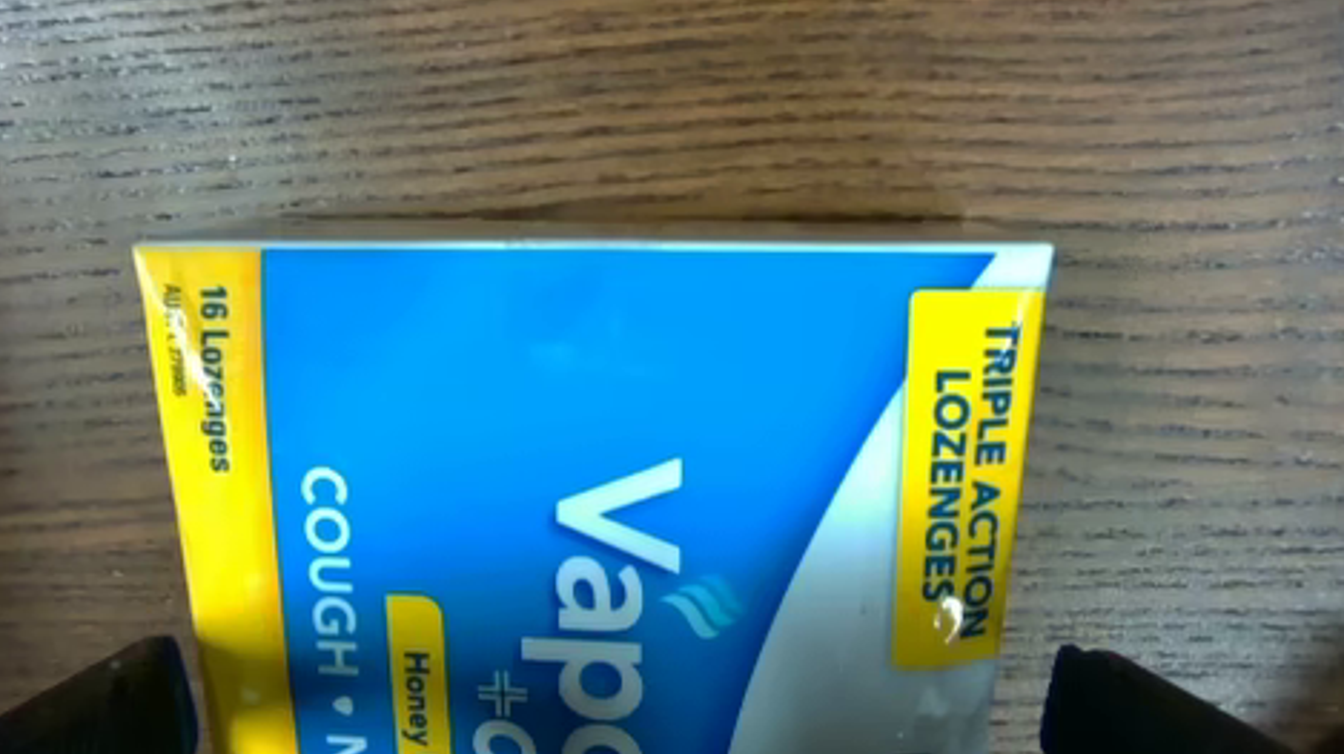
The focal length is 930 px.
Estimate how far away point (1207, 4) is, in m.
0.096
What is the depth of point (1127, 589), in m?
0.111
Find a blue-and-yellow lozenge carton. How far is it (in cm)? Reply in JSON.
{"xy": [591, 549], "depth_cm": 8.3}
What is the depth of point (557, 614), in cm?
8.5
